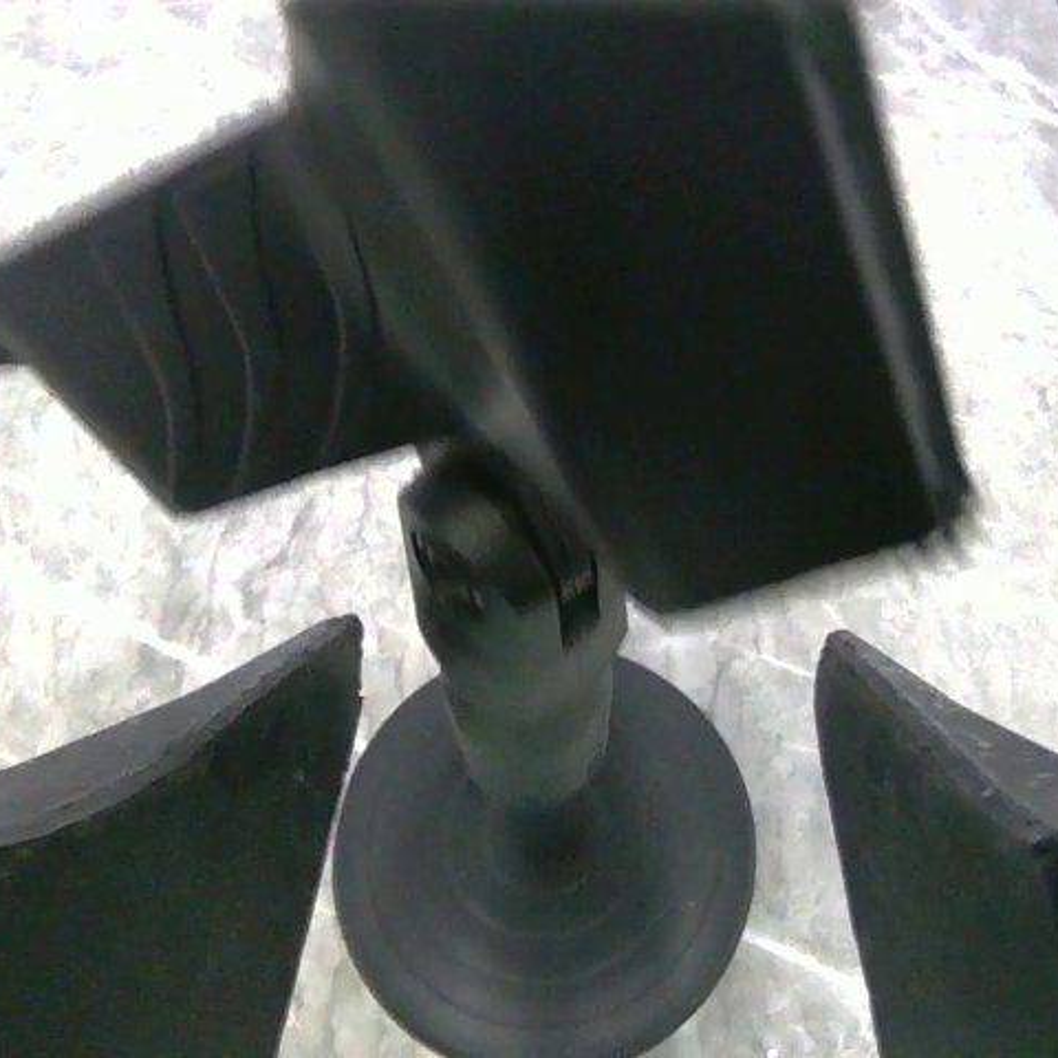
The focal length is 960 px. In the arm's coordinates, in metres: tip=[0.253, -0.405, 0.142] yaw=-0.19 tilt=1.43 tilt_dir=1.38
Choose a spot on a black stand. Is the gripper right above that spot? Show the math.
Black stand: at (547, 836)
Spot straight below the gripper: (596, 830)
Offset right in the image ≈ -0.013 m
Offset up in the image ≈ -0.002 m
Image right, in the arm's axes = (cos(yaw), sin(yaw)) = (cos(-0.19), sin(-0.19)) = (0.982, -0.189)
Image up, in the arm's axes = (-sin(yaw), cos(yaw)) = (0.189, 0.982)
Move = offset right · image right + offset up · image up = -0.013 · (0.982, -0.189) + (-0.002) · (0.189, 0.982) = (-0.013, 0.000) m
Goal = tip + move = (0.253, -0.405) + (-0.013, 0.000) = (0.240, -0.405) m
Distance to move = √((-0.013)² + 0.000²) = 0.013 m
Lined up (within 0.02 m)? 0.013 < 0.02, so yes
